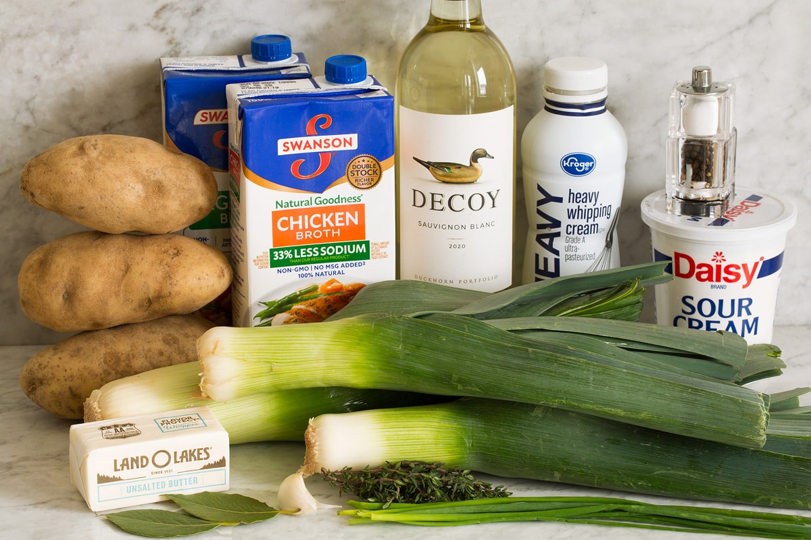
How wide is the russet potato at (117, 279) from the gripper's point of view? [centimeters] 5.4 centimeters
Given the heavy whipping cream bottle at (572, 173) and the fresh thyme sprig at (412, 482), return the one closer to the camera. the fresh thyme sprig
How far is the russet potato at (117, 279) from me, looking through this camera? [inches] 33.5 inches
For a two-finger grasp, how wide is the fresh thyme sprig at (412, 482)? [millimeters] 22 millimeters
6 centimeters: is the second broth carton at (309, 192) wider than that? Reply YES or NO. YES
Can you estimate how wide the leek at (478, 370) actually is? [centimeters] 4.0 centimeters
